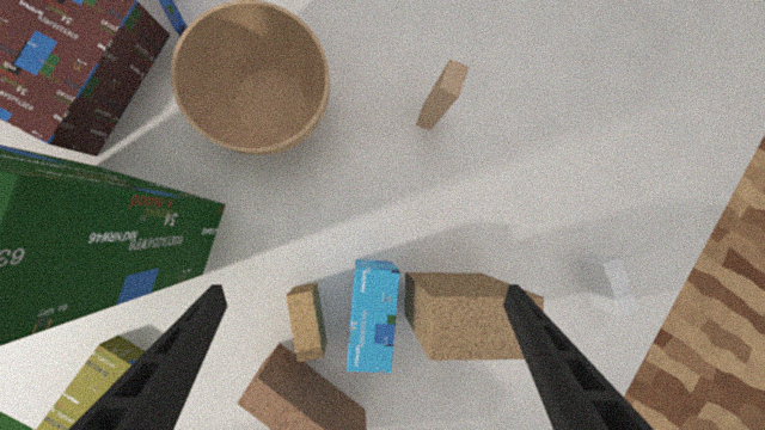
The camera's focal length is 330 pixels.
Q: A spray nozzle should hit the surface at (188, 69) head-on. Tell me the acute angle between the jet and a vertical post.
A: 82 degrees.
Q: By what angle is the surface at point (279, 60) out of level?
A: 49 degrees.
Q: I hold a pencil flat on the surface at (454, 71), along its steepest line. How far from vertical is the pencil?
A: 89 degrees.
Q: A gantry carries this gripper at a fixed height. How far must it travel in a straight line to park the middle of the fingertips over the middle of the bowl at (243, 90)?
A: 17.7 centimeters.
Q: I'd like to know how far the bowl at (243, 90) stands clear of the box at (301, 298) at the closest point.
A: 12.8 centimeters.
